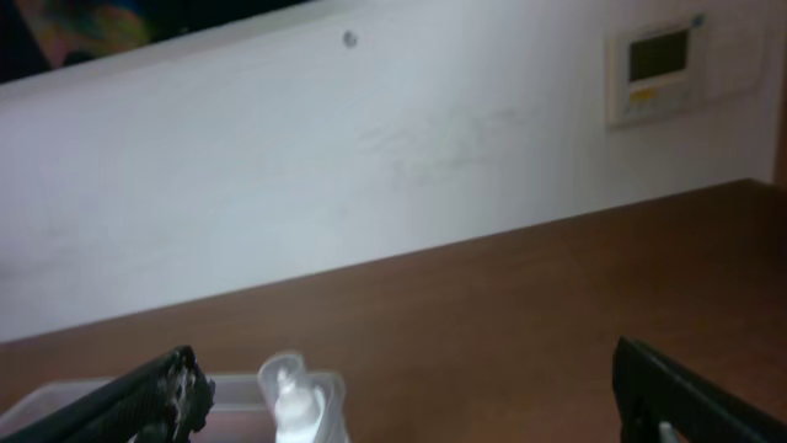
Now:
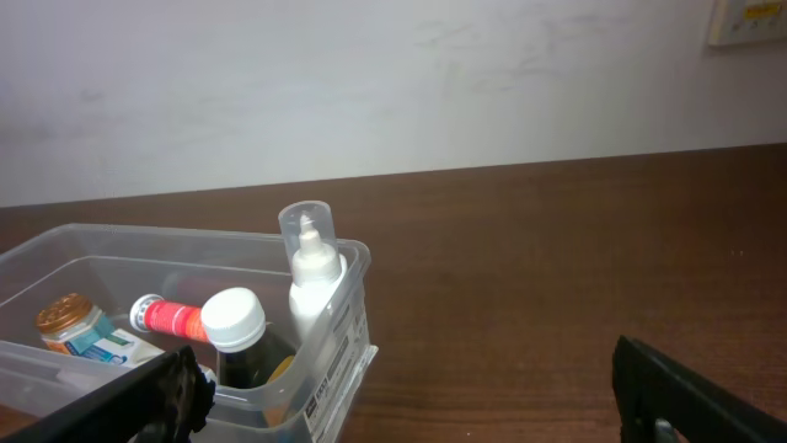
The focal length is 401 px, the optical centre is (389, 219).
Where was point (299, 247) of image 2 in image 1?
[278, 398]
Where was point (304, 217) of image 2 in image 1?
[281, 372]
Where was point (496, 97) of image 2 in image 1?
[440, 186]
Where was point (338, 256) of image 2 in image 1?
[315, 396]
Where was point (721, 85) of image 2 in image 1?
[627, 154]
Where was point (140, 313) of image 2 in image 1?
out of view
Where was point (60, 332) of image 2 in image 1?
out of view
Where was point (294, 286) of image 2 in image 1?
[278, 434]
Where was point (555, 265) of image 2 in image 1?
[513, 347]
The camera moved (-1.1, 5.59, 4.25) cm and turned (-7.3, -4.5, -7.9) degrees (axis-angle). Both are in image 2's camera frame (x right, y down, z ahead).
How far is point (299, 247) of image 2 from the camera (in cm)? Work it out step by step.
In image 1: (278, 398)
Lens distortion: small
Without the rotation = (278, 398) rotated by (7.3, 4.5, 7.9) degrees = (297, 324)
Disparity in y = 324 - 247 = 77 px
Pixels from centre = 324 - 219 = 105 px
Depth = (focal length * move down - pixels from centre * move ahead) / disparity = (401 * 5.59 - 105 * 4.25) / 77 = (2241.59 - 446.25) / 77 = 1795.34 / 77 = 23.3 cm
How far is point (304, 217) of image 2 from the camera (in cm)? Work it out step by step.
In image 1: (281, 372)
Lens distortion: small
Without the rotation = (281, 372) rotated by (7.3, 4.5, 7.9) degrees = (302, 301)
Disparity in y = 301 - 217 = 84 px
Pixels from centre = 301 - 219 = 82 px
Depth = (focal length * move down - pixels from centre * move ahead) / disparity = (401 * 5.59 - 82 * 4.25) / 84 = (2241.59 - 348.5) / 84 = 1893.09 / 84 = 22.5 cm
